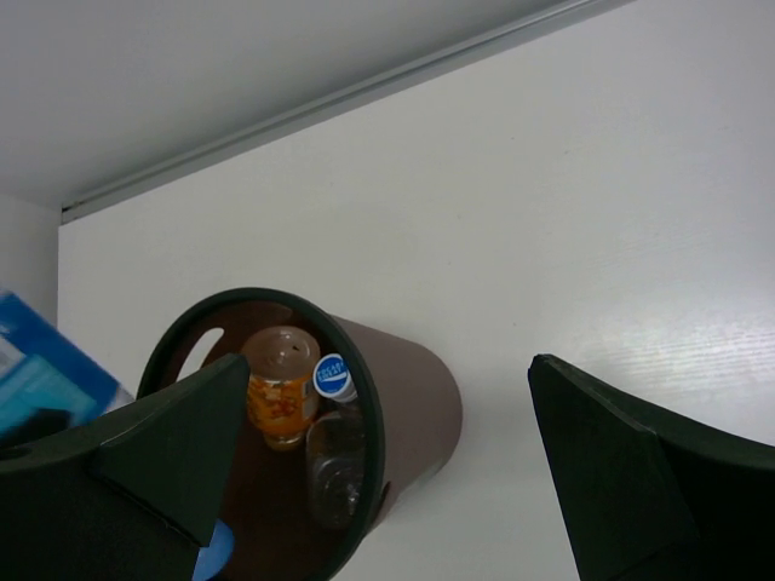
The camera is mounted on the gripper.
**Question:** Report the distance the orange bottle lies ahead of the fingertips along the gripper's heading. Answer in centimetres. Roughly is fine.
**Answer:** 10

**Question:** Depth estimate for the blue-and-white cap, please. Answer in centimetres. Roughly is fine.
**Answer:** 32

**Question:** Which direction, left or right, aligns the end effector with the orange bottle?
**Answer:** left

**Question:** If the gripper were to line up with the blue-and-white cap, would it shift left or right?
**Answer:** left

